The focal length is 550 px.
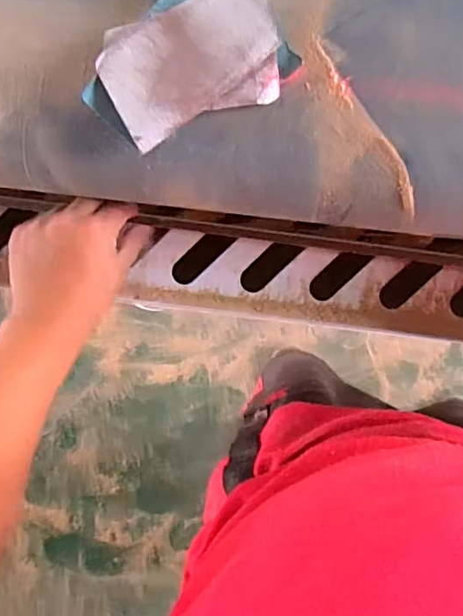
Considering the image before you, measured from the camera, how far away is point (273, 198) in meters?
0.391

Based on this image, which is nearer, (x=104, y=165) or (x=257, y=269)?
(x=104, y=165)

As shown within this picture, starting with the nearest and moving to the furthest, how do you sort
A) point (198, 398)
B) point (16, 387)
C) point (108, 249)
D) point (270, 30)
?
point (270, 30) → point (16, 387) → point (108, 249) → point (198, 398)

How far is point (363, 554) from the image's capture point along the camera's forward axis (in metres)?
0.247

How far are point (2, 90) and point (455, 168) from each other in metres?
0.319

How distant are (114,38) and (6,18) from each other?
0.286ft

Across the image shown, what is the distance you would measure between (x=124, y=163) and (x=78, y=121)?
41 mm

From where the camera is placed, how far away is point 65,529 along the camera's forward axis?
54.87 inches

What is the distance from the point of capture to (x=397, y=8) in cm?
36.3

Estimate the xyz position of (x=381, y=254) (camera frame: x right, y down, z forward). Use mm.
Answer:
(137, -49, 498)

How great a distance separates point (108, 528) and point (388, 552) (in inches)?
50.43

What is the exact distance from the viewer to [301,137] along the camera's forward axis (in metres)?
0.371

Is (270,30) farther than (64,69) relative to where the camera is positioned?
No

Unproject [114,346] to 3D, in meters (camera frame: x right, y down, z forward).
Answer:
(-0.282, 0.092, 1.362)

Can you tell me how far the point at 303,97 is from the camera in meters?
0.370

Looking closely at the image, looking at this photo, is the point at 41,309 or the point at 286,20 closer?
the point at 286,20

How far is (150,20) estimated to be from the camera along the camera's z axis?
0.362 metres

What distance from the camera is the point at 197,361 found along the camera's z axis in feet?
4.431

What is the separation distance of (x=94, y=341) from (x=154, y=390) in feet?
0.621

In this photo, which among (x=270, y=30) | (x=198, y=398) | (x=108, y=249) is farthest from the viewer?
(x=198, y=398)

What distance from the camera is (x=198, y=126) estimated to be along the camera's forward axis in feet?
1.237

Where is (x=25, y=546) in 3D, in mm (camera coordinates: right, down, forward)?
(-509, 590, 1412)

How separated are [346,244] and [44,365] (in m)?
0.274
